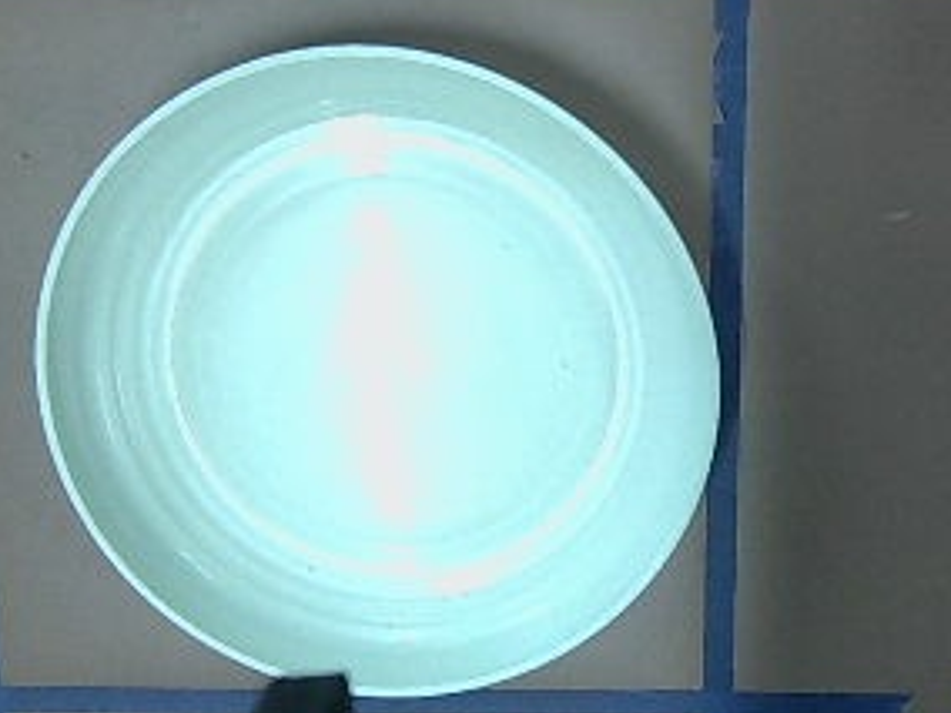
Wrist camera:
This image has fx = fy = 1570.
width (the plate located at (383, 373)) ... 20 cm
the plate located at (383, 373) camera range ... 47 cm
